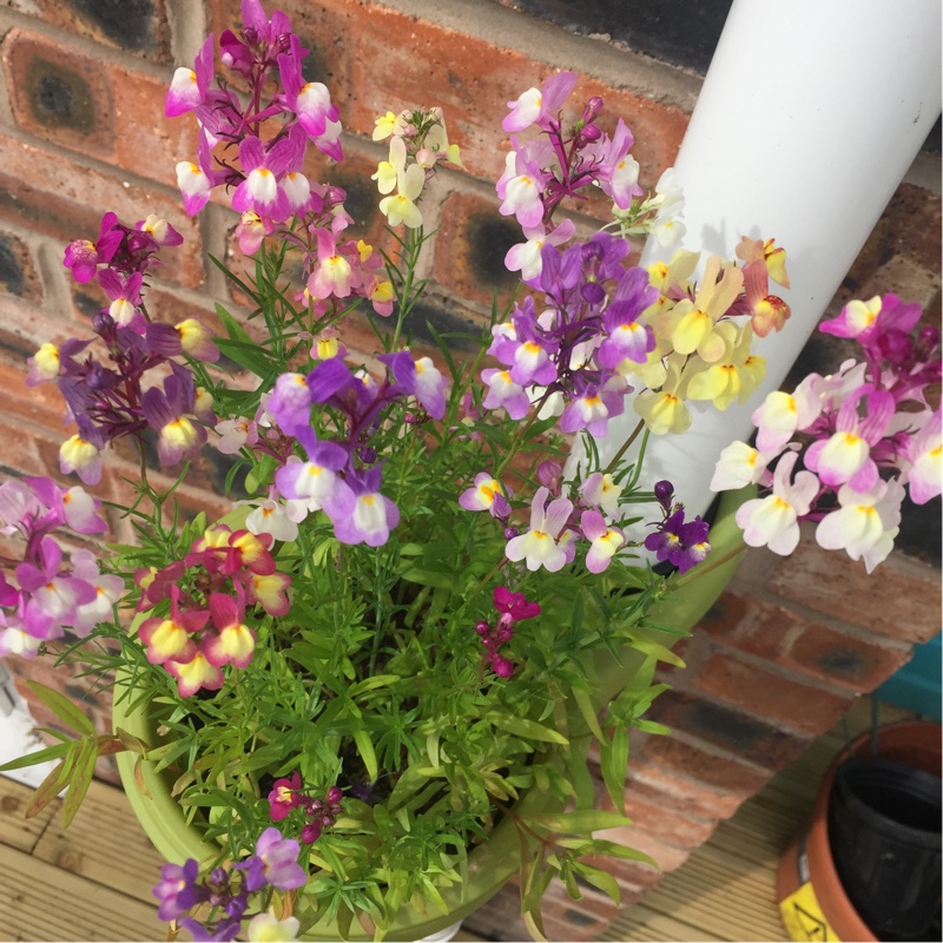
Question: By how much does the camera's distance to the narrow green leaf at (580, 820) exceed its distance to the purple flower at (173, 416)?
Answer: Looks like 0.114 metres.

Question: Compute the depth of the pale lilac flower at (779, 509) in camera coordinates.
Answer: It's about 0.379 metres away.

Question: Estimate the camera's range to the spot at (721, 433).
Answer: Close to 0.487 metres.

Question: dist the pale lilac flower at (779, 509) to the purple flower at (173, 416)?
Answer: The distance is about 0.182 metres.

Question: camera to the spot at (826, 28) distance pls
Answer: Roughly 0.399 metres.

